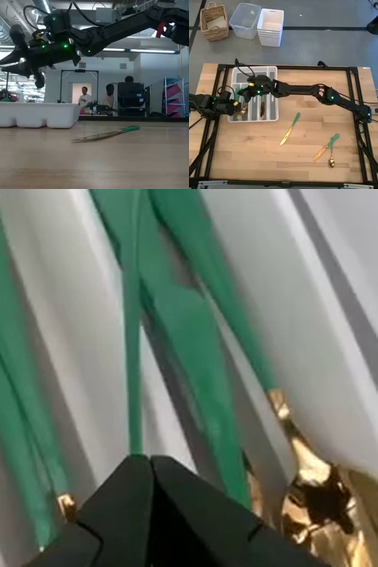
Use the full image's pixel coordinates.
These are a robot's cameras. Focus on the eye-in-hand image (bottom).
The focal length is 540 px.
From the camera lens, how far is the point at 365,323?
0.700ft

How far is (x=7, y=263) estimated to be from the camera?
164 millimetres

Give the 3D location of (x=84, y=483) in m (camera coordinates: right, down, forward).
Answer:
(-0.030, 0.031, 0.154)

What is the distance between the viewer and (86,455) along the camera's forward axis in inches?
6.21

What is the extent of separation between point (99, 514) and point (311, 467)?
3.99 inches

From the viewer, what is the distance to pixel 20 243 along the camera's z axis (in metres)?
0.169

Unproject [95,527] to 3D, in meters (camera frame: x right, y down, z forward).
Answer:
(-0.013, 0.020, 0.071)

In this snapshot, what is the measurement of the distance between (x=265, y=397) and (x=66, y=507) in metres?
0.072

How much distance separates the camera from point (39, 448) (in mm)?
150

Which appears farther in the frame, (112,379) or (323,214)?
(323,214)

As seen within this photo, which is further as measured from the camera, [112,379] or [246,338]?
[246,338]

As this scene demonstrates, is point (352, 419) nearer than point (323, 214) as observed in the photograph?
Yes

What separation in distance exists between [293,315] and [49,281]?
7.6 cm

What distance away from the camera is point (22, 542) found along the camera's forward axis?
147 millimetres

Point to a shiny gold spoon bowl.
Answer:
(358, 532)

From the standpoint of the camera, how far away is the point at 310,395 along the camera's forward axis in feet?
0.566

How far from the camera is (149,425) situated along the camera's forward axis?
15.3 cm

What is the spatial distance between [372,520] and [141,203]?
0.119m
